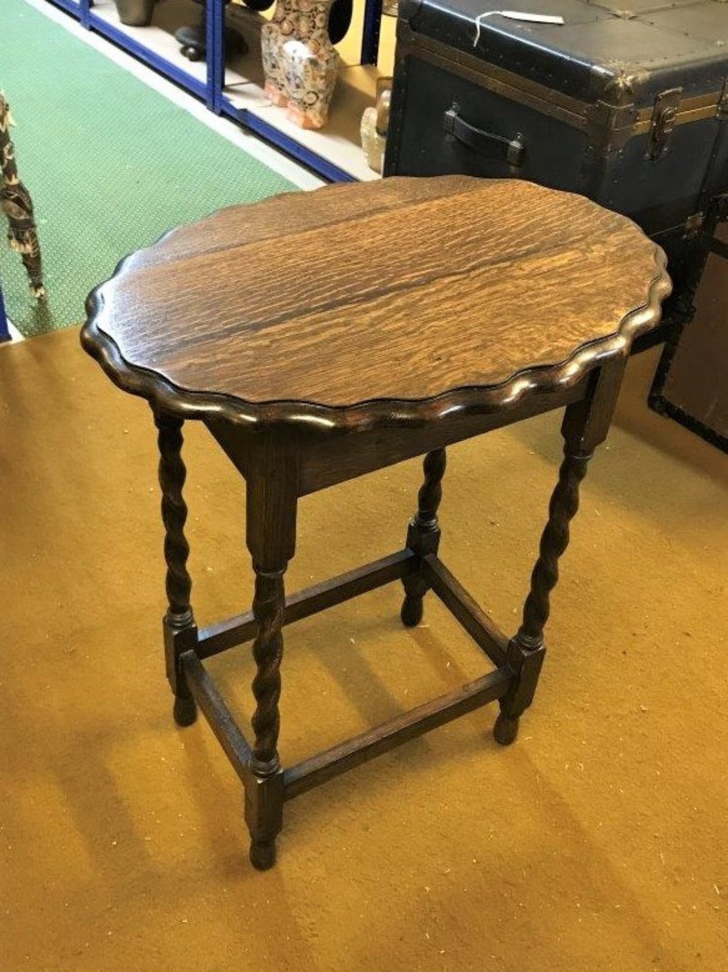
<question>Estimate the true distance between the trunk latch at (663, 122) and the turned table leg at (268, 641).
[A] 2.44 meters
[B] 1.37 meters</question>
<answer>[B]</answer>
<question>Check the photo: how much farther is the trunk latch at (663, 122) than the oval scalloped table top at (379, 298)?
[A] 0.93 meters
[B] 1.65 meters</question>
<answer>[A]</answer>
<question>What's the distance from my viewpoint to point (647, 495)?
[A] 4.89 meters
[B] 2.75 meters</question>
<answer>[B]</answer>
